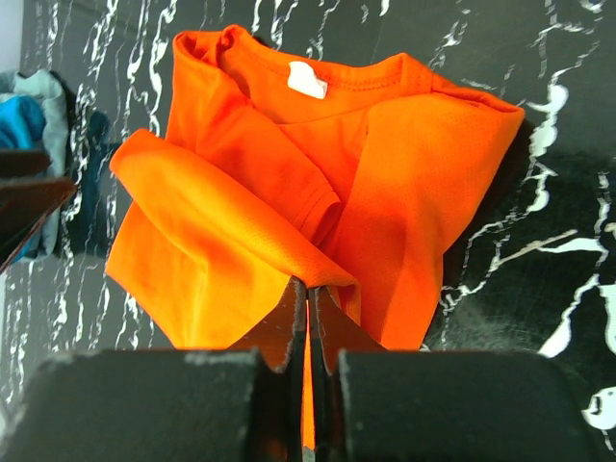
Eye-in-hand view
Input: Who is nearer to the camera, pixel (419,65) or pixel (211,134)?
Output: Pixel (419,65)
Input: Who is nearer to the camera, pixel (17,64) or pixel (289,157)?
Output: Pixel (289,157)
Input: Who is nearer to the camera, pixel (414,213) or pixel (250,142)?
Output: Pixel (414,213)
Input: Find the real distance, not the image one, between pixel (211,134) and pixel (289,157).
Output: About 0.058 meters
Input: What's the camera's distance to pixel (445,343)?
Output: About 0.186 meters
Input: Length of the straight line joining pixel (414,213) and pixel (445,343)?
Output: About 0.069 meters
